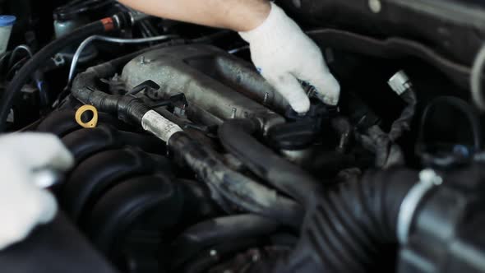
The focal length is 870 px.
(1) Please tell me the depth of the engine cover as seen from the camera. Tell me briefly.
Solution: Estimated at 1.45 m.
